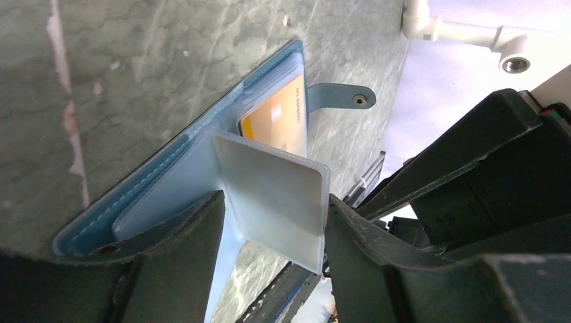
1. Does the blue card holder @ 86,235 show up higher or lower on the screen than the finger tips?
Lower.
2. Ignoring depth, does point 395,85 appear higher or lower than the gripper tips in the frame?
Higher.
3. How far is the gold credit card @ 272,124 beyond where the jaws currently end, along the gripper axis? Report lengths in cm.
Around 3.7 centimeters.
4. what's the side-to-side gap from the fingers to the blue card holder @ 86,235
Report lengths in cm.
6.1 centimeters left.
